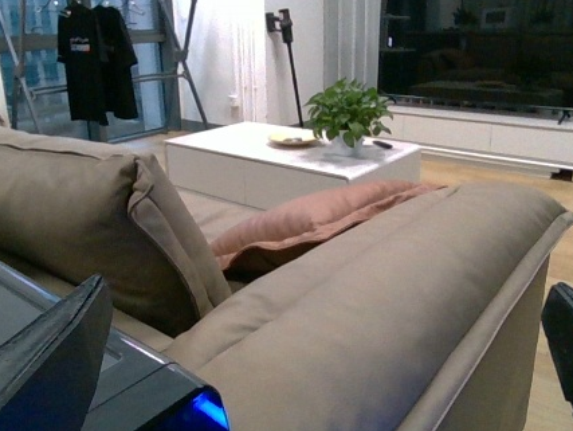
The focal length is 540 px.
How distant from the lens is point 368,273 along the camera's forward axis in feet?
2.34

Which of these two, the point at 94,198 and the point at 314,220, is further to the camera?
the point at 314,220

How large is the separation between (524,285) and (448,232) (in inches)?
6.83

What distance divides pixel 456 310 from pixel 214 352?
1.106ft

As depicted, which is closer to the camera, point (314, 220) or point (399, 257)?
point (399, 257)

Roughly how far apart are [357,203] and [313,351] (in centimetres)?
66.5

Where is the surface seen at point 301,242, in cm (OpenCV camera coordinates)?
(2.7, 5.0, 102.1)

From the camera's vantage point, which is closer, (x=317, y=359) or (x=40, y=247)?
(x=317, y=359)

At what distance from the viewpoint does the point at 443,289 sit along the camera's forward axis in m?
0.72

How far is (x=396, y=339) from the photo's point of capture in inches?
23.83

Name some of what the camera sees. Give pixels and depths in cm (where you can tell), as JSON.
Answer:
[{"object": "TV", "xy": [486, 35]}, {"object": "beige sofa", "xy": [379, 326], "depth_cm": 60.8}, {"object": "coffee table", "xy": [285, 156]}]

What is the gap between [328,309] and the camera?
0.62 metres

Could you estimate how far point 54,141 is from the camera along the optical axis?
0.78m

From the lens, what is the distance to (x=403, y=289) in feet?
2.25

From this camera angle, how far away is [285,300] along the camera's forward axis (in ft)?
2.24

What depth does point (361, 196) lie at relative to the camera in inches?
47.57

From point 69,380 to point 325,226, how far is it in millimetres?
979

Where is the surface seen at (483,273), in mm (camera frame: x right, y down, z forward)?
(294, 86, 809)
